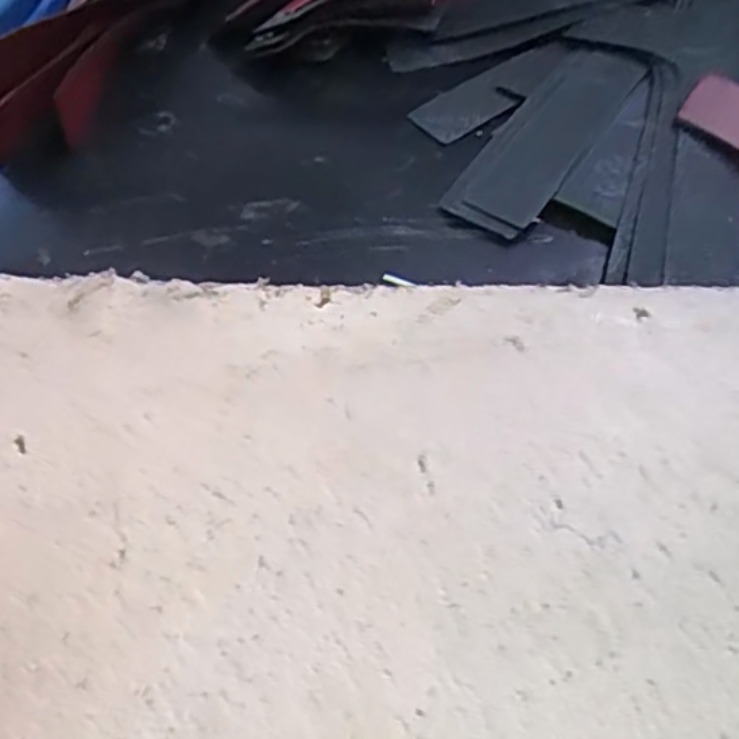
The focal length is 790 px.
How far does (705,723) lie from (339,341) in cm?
11.5

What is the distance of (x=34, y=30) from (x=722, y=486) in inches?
11.17

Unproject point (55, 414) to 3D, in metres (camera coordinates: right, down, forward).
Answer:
(-0.076, 0.011, 0.192)

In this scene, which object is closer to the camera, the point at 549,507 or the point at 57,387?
the point at 549,507

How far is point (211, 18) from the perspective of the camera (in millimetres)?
338

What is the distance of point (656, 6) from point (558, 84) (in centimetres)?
7.5

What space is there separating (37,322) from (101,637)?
0.092 m

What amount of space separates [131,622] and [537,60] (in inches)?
10.68

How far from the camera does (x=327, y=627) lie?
15.5 centimetres

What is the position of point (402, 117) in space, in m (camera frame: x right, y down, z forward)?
(0.013, -0.097, 0.305)

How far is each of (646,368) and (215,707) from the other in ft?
0.410

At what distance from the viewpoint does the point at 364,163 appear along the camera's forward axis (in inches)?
11.49

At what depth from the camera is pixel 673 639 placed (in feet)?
0.497

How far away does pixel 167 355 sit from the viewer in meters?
0.201

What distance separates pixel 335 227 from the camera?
26.5 centimetres

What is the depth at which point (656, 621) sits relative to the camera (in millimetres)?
154

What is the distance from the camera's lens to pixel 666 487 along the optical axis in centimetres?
17.3

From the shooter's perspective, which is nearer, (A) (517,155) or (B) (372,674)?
(B) (372,674)

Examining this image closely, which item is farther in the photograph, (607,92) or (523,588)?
(607,92)

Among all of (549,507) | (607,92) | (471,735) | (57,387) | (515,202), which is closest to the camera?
(471,735)

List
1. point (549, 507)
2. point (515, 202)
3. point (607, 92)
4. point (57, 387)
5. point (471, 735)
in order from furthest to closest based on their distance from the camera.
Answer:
point (607, 92) → point (515, 202) → point (57, 387) → point (549, 507) → point (471, 735)

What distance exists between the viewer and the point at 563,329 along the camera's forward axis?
0.668ft

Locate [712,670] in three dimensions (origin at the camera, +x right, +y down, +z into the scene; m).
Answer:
(0.064, 0.056, 0.148)
